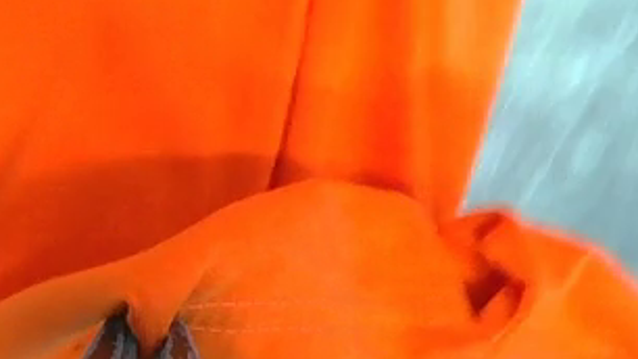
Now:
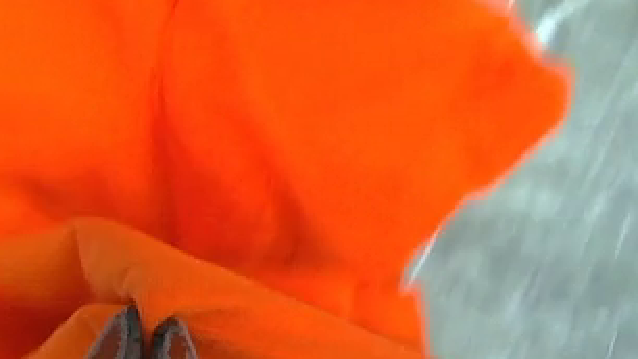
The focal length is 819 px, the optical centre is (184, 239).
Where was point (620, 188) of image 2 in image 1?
out of view
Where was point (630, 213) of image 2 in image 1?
out of view
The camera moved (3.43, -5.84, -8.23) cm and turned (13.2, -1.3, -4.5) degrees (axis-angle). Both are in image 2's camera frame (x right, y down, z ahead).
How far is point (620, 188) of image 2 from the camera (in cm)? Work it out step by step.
In image 1: out of view, so can't triangulate
Estimated depth ≈ 44.5 cm
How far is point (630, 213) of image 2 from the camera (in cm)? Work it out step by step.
In image 1: out of view, so can't triangulate
Estimated depth ≈ 45.2 cm
